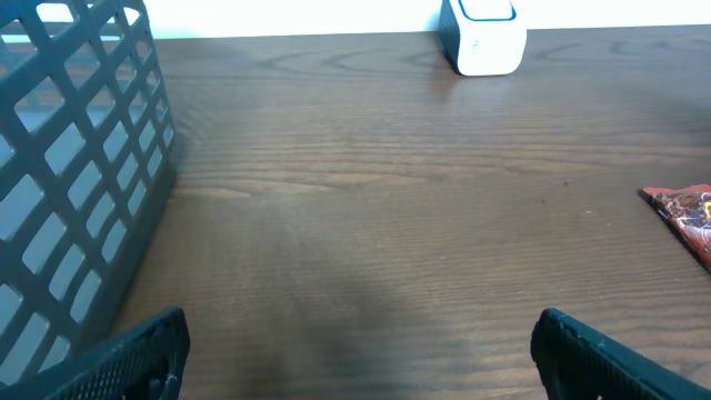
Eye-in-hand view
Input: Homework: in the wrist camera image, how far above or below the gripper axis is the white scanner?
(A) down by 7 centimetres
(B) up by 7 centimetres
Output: B
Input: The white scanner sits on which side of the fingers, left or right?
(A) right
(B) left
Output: A
